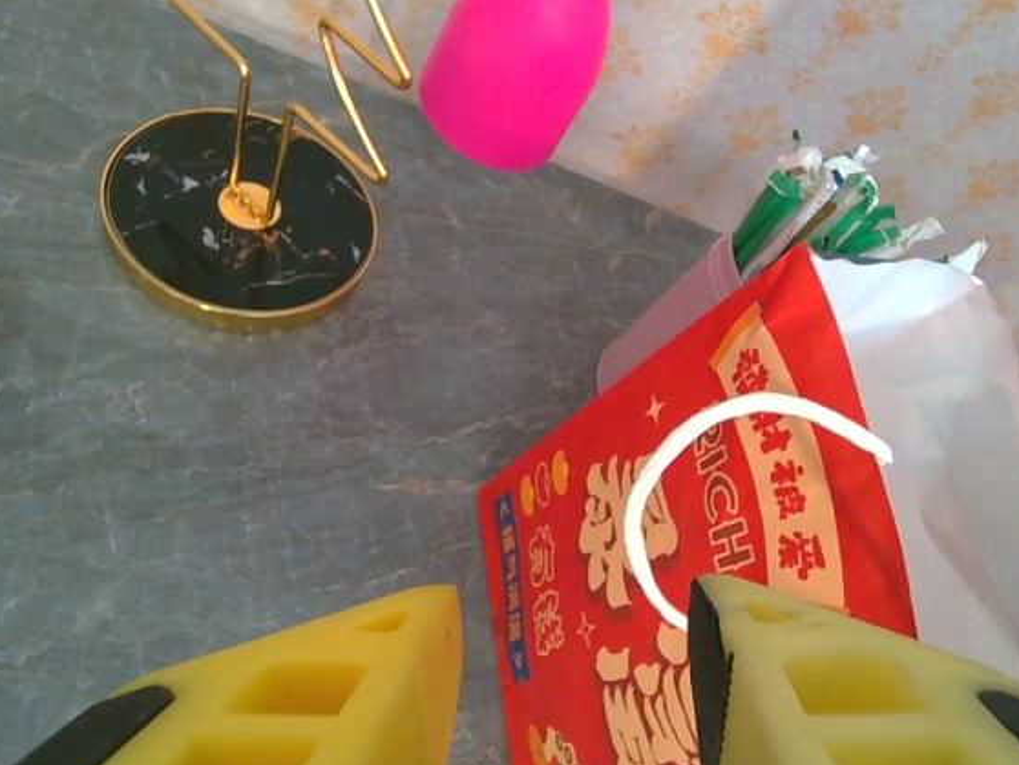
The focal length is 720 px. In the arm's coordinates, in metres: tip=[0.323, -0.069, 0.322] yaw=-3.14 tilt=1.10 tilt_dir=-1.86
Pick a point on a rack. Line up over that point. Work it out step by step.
Rack: pixel (236, 212)
Spot straight below the gripper: (243, 753)
Offset right in the image ≈ -0.073 m
Offset up in the image ≈ 0.280 m
Image right, in the arm's axes = (cos(yaw), sin(yaw)) = (cos(-3.14), sin(-3.14)) = (-1.000, -0.002)
Image up, in the arm's axes = (-sin(yaw), cos(yaw)) = (0.002, -1.000)
Move = offset right · image right + offset up · image up = -0.073 · (-1.000, -0.002) + 0.280 · (0.002, -1.000) = (0.074, -0.280) m
Target = tip + move = (0.323, -0.069) + (0.074, -0.280) = (0.397, -0.349) m
Length of the move = √(0.074² + (-0.280)²) = 0.290 m
Lined up before moving (within 0.02 m)? 0.290 ≥ 0.02, so no
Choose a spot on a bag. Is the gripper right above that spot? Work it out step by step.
Bag: pixel (756, 513)
Spot straight below the gripper: (243, 753)
Offset right in the image ≈ 0.116 m
Offset up in the image ≈ 0.062 m
Image right, in the arm's axes = (cos(yaw), sin(yaw)) = (cos(-3.14), sin(-3.14)) = (-1.000, -0.002)
Image up, in the arm's axes = (-sin(yaw), cos(yaw)) = (0.002, -1.000)
Move = offset right · image right + offset up · image up = 0.116 · (-1.000, -0.002) + 0.062 · (0.002, -1.000) = (-0.116, -0.062) m
Target = tip + move = (0.323, -0.069) + (-0.116, -0.062) = (0.207, -0.131) m
Length of the move = √((-0.116)² + (-0.062)²) = 0.132 m
Lined up (within 0.02 m)? 0.132 ≥ 0.02, so no
